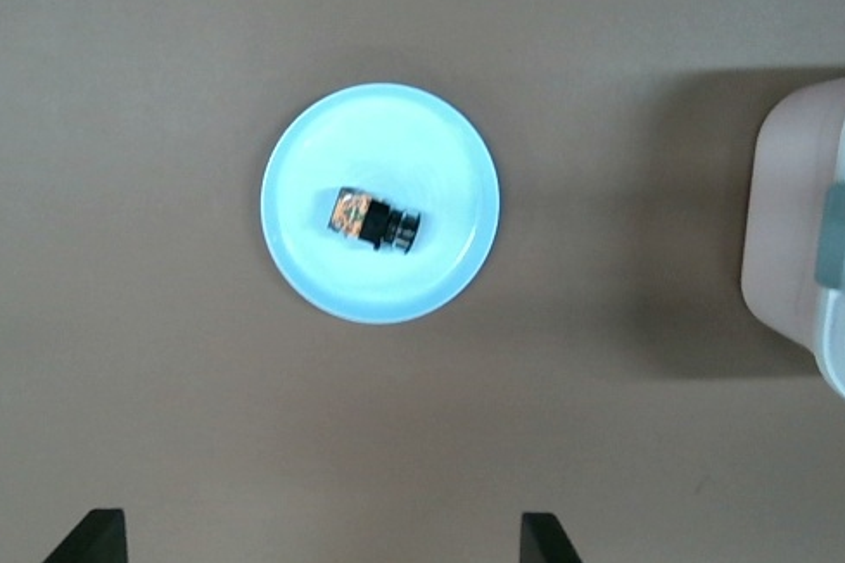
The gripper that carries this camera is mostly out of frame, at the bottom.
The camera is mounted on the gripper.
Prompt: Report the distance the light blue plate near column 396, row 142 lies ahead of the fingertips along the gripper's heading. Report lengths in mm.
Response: 376 mm

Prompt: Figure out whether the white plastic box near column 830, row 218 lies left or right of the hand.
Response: right

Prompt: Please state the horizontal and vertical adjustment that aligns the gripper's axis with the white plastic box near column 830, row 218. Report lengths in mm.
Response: 292 mm right, 88 mm up

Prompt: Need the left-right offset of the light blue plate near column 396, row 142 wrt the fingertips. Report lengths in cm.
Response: 3.4 cm right

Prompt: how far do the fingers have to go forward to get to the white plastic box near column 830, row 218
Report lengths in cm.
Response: 24.8 cm

